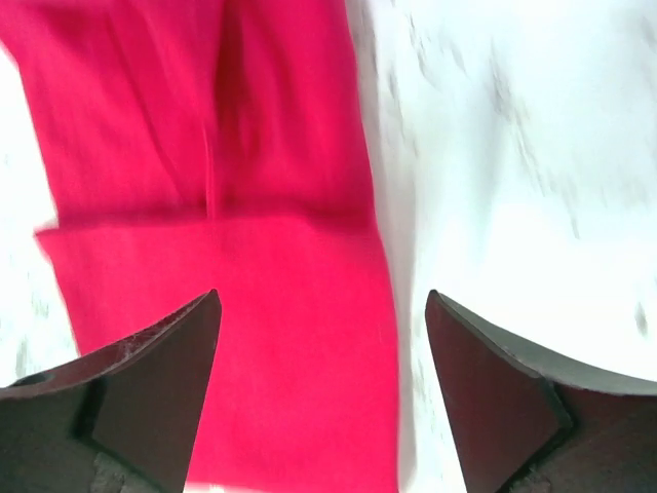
Query: Please verify whether the lens is less than 150 mm from the crimson cloth at 258,196.
(A) No (B) Yes
Result: (A)
Query: What depth would a depth sensor at the camera report for point 379,311?
(A) 47 mm (B) 219 mm (C) 102 mm
Result: (B)
Query: Of point 314,108 and point 517,426, which has the smaller depth?
(A) point 314,108 (B) point 517,426
Result: (B)
Query: What's the range from the camera to point 526,153?
(A) 107 mm (B) 187 mm
Result: (B)
Query: Compute the depth of point 213,418 in camera coordinates.
(A) 159 mm (B) 265 mm
Result: (B)
Query: Please determine whether point 348,176 is closer to the camera than point 94,286.
(A) Yes (B) No
Result: (A)
Query: Let me check the distance from point 517,426 to the crimson cloth at 258,196.
(A) 116 mm (B) 80 mm (C) 245 mm (D) 169 mm
Result: (D)
